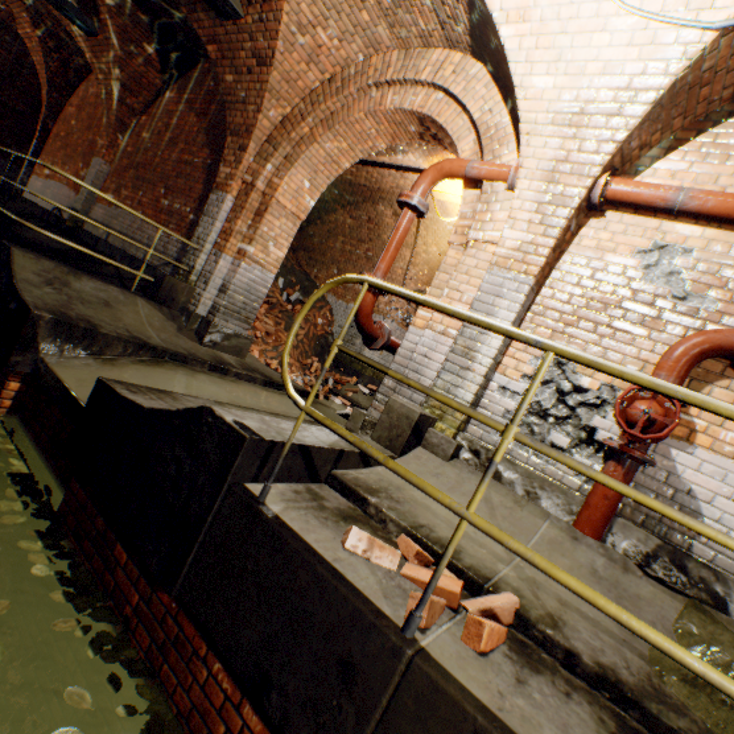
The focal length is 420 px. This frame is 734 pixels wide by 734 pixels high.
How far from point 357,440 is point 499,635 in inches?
45.1

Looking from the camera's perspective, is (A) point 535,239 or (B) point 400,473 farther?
(A) point 535,239

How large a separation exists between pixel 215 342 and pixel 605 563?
5.72m

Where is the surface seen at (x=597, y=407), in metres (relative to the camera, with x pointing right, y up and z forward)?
(1.94, -0.34, 3.50)

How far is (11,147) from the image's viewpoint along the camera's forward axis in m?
12.0

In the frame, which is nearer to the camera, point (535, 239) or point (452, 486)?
point (452, 486)

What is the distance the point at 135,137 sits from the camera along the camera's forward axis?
31.0 ft

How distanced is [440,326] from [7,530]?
182 inches

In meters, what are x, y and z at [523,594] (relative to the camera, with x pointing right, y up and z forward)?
(0.90, -1.31, 2.35)

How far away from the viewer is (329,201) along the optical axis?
11807 mm

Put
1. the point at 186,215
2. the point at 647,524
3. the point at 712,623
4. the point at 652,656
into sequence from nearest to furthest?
the point at 652,656 → the point at 712,623 → the point at 647,524 → the point at 186,215

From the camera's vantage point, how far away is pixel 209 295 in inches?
262

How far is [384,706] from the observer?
158 cm

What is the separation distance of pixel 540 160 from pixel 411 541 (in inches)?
140

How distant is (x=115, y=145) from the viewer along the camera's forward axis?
9624 mm

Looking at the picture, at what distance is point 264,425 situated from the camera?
2.63m

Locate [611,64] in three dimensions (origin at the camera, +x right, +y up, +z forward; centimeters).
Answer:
(197, 242, 343)

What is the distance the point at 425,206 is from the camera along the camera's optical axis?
4.79 metres

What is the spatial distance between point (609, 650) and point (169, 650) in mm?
2382

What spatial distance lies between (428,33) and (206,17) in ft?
11.4

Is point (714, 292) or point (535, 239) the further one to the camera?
point (535, 239)

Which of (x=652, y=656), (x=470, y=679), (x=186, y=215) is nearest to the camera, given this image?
(x=470, y=679)

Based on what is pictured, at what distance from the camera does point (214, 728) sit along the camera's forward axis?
80.5 inches
